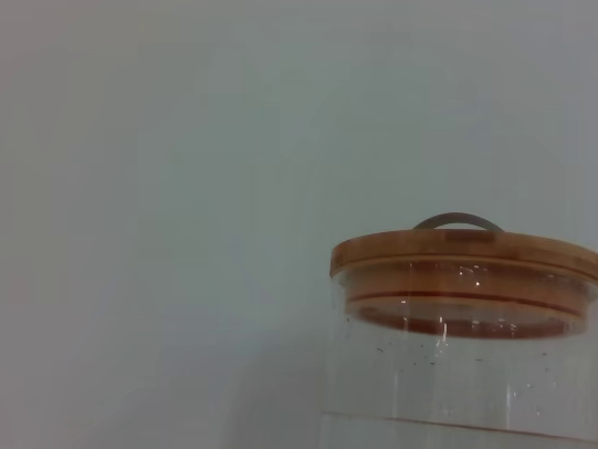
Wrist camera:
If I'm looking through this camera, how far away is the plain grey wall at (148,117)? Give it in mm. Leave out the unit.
498
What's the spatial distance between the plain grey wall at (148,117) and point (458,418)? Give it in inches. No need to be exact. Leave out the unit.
12
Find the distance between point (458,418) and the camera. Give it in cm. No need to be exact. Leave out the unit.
32
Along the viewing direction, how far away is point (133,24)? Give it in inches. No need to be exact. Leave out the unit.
20
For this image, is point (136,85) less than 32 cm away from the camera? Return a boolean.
false
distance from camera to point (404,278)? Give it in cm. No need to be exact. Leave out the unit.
34
